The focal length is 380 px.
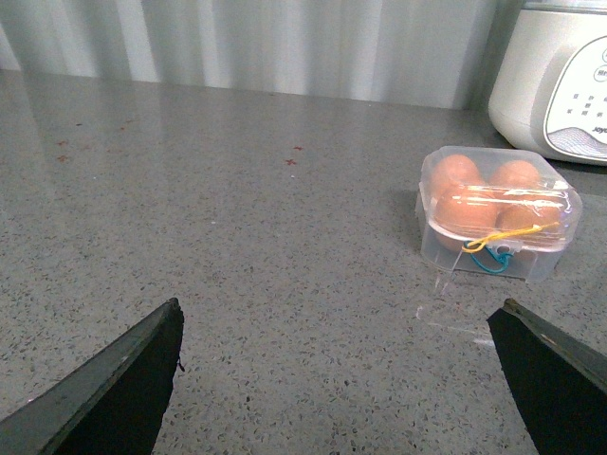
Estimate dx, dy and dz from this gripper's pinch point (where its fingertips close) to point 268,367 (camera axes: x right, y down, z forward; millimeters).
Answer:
(-27, 50, 101)

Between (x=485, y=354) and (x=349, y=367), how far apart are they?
8.1cm

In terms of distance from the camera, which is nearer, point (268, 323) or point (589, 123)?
point (268, 323)

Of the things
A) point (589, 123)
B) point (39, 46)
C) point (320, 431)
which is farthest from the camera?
point (39, 46)

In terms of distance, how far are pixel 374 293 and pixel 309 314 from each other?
4.9 cm

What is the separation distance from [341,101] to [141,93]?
371 mm

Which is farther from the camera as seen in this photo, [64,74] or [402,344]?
[64,74]

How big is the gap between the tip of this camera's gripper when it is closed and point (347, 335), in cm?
13.0

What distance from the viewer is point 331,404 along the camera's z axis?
0.186 meters

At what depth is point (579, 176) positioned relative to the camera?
0.455 metres

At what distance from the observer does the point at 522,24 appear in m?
0.487

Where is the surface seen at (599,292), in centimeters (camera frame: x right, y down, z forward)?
(21.6, 4.3, 27.2)

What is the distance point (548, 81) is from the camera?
437 mm

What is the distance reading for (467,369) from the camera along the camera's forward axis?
20.8 cm

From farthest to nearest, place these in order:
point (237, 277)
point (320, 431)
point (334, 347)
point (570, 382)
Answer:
point (237, 277)
point (334, 347)
point (320, 431)
point (570, 382)

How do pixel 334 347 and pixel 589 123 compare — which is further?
pixel 589 123

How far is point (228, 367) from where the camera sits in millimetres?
201

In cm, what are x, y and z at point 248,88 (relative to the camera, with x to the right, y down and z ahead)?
(-11.0, -29.0, 75.4)

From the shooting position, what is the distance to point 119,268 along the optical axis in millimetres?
264

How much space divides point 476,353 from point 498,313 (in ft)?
0.450

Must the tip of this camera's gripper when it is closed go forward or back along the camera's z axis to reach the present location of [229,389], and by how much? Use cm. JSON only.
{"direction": "forward", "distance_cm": 8.9}

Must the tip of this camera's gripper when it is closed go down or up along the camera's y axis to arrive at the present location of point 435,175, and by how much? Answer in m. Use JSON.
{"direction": "up", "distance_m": 0.067}

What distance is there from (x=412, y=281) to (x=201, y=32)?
66.3cm

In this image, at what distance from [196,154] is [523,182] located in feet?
1.113

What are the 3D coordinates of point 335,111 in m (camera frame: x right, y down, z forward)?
(0.056, -0.212, 0.656)

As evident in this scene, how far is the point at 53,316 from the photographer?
22.5 cm

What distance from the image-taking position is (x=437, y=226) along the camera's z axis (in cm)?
27.6
